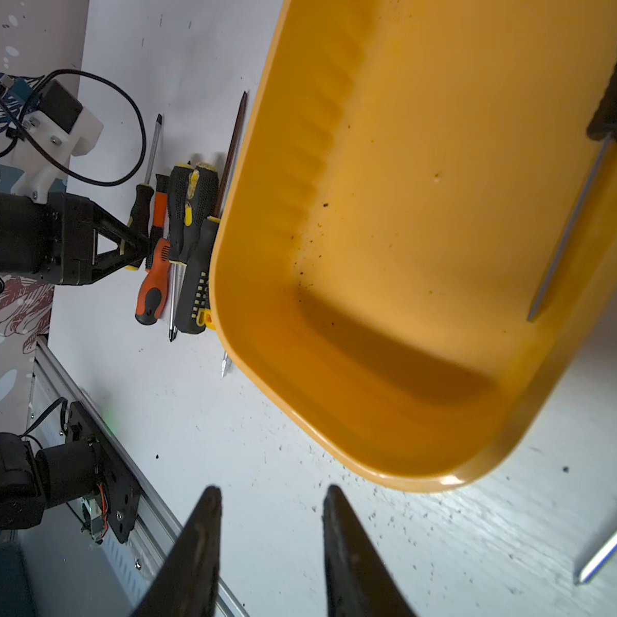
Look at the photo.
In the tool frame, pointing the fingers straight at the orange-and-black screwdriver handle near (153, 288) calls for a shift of 11 centimeters to the left and 5 centimeters down.
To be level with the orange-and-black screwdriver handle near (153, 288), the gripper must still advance 24 centimeters.
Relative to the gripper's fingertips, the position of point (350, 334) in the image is higher.
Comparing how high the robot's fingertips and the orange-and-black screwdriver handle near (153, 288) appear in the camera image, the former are lower.
